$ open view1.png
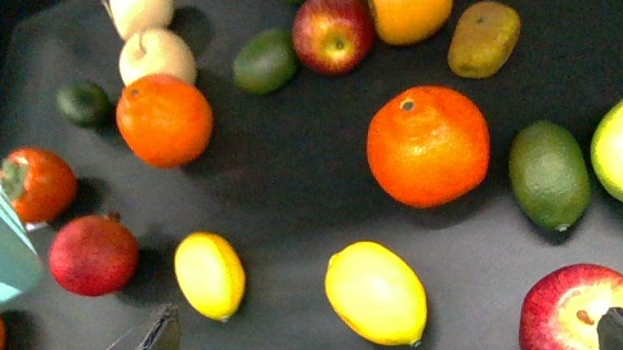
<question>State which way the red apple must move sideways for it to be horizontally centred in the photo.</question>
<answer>Left</answer>
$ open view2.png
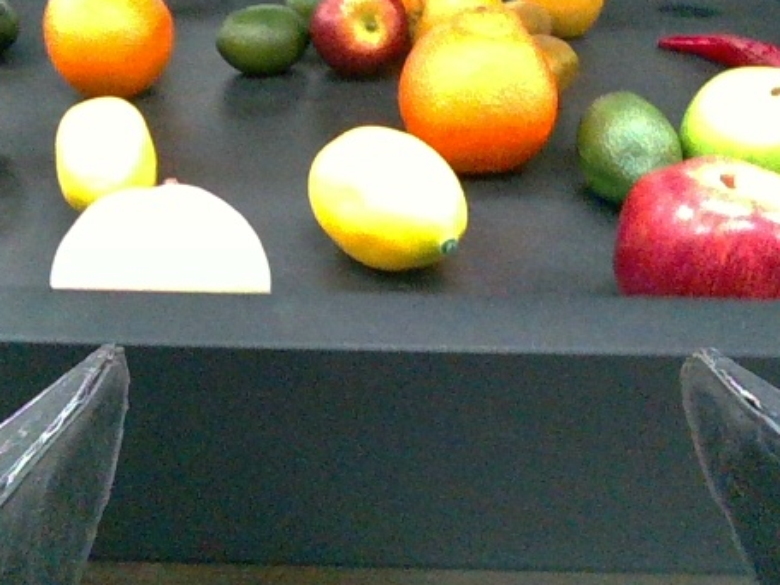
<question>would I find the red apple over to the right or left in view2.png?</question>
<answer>Right</answer>
